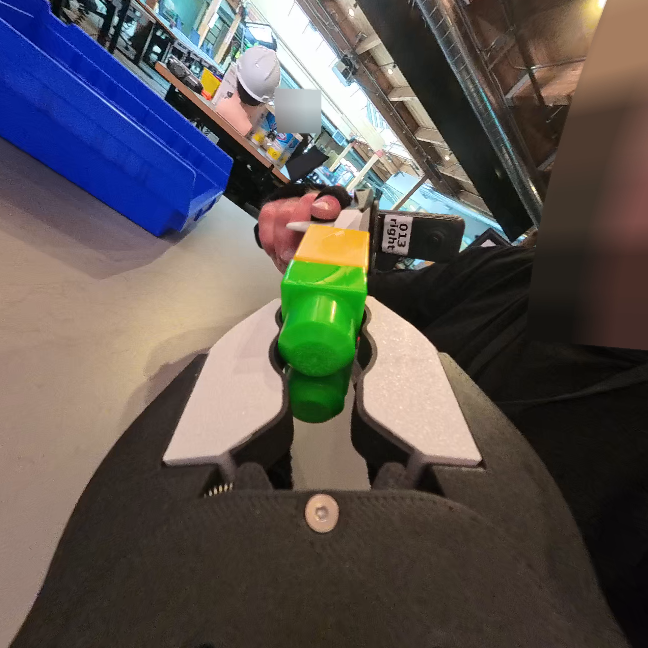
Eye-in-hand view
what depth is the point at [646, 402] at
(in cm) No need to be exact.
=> 25
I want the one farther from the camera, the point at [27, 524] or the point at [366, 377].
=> point at [27, 524]
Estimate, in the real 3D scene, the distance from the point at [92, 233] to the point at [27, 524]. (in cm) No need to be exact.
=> 26
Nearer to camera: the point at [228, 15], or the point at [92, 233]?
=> point at [92, 233]
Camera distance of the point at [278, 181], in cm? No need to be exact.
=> 165
